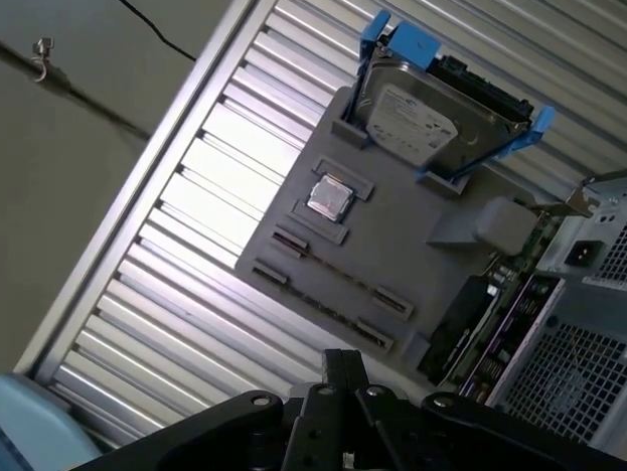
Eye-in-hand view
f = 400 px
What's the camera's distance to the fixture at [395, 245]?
14.6 inches
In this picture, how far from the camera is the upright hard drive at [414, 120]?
11.1 inches
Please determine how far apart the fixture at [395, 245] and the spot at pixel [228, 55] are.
9.5 inches
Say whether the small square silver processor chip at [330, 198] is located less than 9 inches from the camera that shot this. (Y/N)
N
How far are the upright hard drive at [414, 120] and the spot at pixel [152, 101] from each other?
42.9 inches
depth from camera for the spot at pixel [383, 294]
13.9 inches
